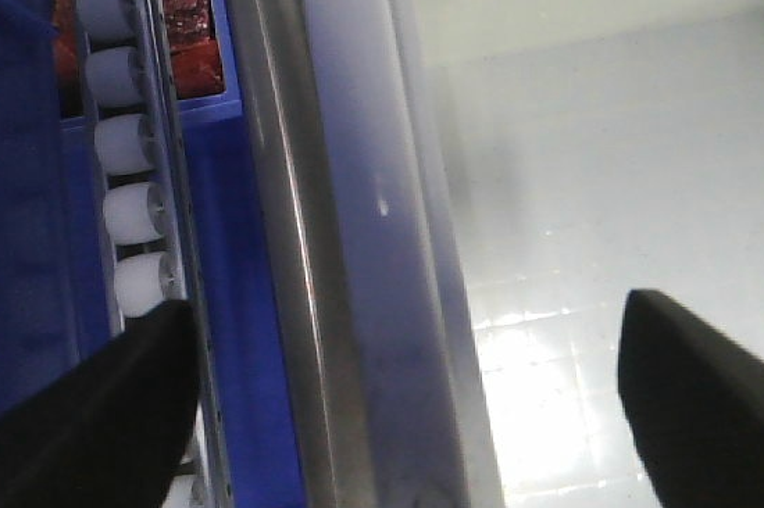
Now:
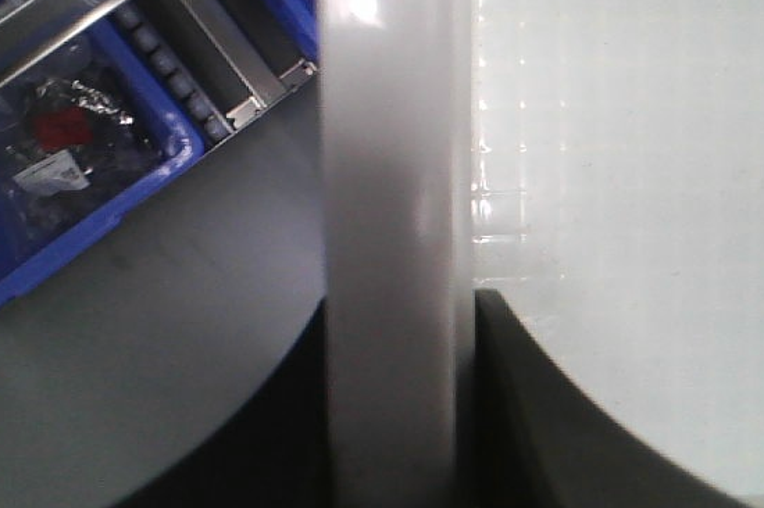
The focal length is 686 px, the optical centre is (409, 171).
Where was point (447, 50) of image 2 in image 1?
[417, 127]
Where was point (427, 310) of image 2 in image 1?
moved
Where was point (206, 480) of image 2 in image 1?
on the gripper
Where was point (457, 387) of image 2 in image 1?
on the gripper
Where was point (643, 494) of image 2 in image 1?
on the gripper
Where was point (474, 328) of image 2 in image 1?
on the gripper
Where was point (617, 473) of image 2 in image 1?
on the gripper
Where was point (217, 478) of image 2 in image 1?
on the gripper
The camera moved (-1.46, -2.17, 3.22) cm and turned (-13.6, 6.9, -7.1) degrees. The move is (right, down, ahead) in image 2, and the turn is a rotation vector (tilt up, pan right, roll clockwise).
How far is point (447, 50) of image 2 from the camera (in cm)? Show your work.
In image 1: (417, 127)
Lens distortion: small
Without the rotation = (417, 127) rotated by (13.6, -6.9, 7.1) degrees = (349, -47)
Parallax in x = 349 − 447 = -98 px
Pixels from centre = 349 − 409 = -60 px
Depth = (focal length × move right − pixels from centre × move ahead) ÷ parallax = (686 × (-1.46) − (-60) × 3.22) ÷ (-98) = (-1001.56 − (-193.2)) ÷ (-98) = -808.36 ÷ (-98) = 8.2 cm
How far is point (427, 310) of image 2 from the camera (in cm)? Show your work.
In image 1: it moved, so can't triangulate
Depth by eye ≈ 7.7 cm
